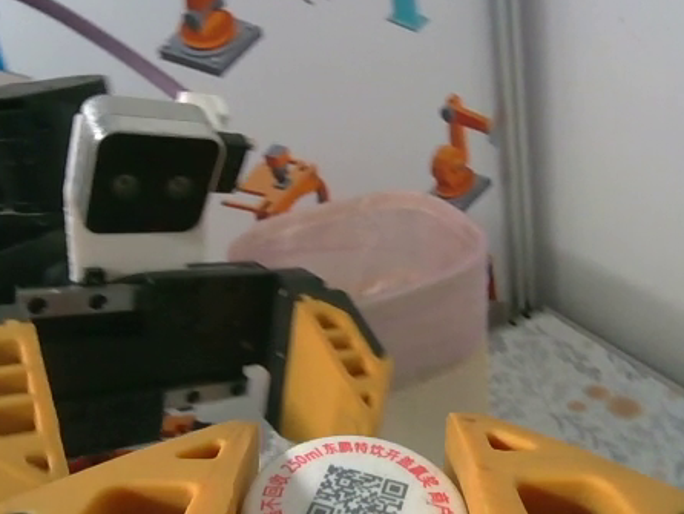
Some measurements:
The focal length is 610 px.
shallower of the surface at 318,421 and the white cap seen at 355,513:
The white cap seen at 355,513
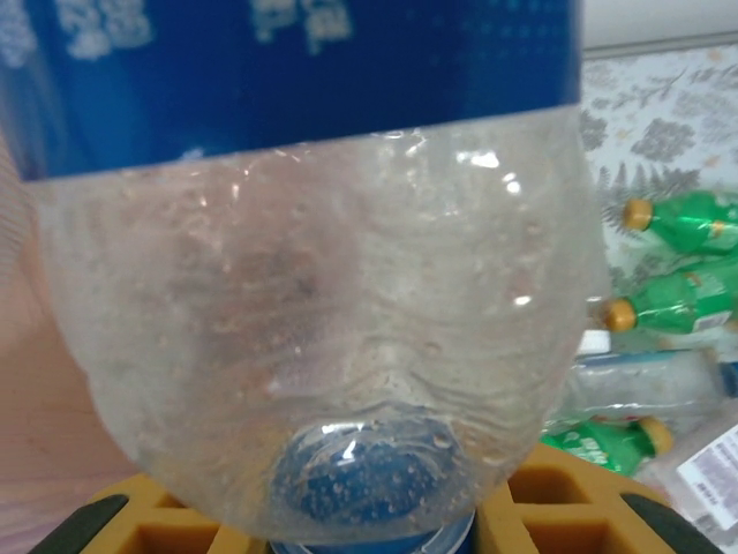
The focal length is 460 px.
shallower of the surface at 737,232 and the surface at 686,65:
The surface at 737,232
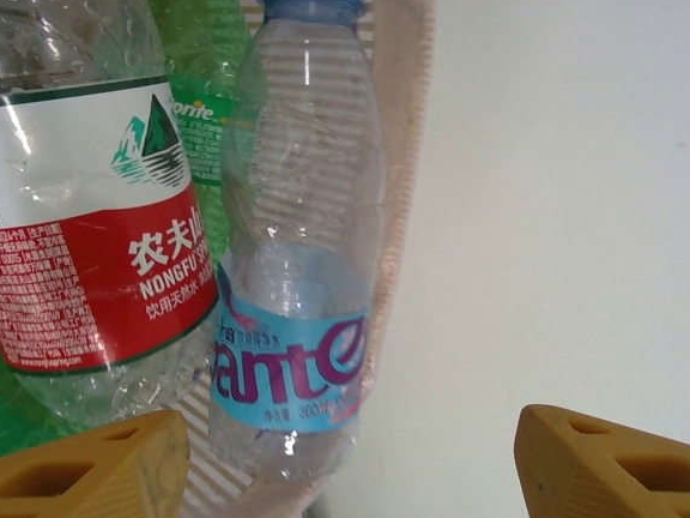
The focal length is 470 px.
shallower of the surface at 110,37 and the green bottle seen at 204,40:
The surface at 110,37
